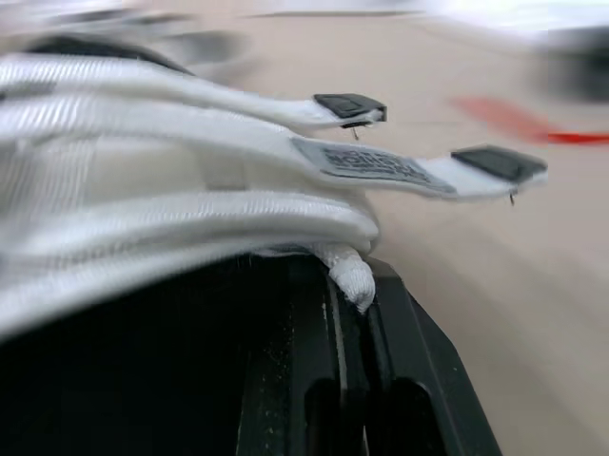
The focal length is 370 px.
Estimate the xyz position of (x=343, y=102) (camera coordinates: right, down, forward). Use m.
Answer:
(0.013, -0.040, 0.117)

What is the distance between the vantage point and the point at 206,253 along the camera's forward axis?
6.3 cm

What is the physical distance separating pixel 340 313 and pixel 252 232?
0.021 meters

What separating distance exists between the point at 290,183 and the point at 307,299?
2.2cm

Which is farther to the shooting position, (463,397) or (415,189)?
(415,189)

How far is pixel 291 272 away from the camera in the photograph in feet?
0.222

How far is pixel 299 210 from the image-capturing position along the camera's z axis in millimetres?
67

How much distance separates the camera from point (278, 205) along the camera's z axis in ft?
0.217

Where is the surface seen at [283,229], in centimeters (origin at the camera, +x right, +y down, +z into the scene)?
(-0.4, 0.0, 6.8)

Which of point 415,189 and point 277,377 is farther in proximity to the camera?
point 415,189

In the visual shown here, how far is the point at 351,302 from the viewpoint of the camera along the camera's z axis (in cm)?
6.5

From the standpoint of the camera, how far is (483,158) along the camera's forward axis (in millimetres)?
101

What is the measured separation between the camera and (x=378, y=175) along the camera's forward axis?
0.078 metres

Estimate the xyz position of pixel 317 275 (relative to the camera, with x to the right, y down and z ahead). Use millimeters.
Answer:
(2, 9, 67)

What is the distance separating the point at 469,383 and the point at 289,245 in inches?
1.48

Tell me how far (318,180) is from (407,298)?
2.7cm

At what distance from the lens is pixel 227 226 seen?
2.49 inches

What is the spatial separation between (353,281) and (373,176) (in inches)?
0.94

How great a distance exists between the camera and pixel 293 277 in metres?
0.067
